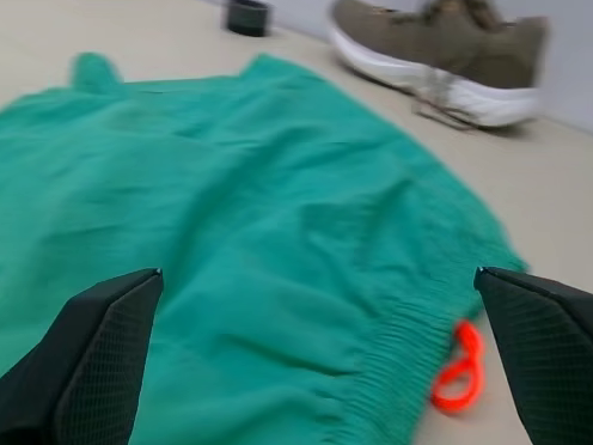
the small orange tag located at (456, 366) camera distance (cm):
20.6
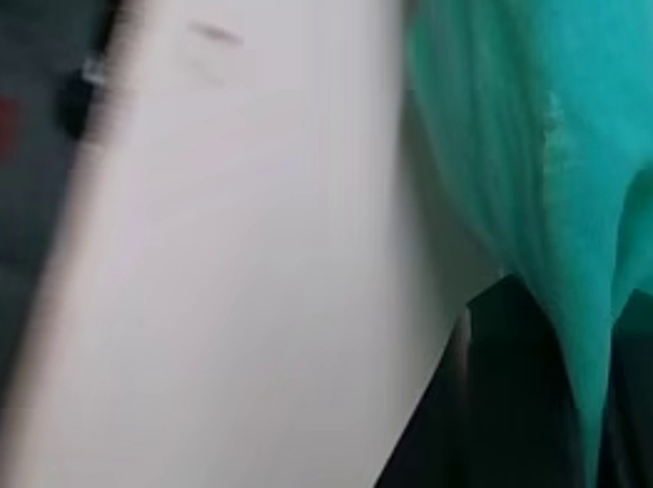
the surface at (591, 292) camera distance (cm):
7.3
